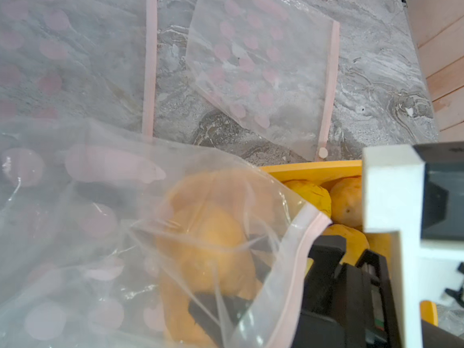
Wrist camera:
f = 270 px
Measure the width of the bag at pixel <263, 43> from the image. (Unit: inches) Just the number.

9.5

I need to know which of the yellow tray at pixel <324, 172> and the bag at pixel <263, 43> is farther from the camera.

bag

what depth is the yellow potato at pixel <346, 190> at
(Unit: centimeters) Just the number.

36.5

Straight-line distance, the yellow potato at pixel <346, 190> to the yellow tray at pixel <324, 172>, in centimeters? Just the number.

5.0

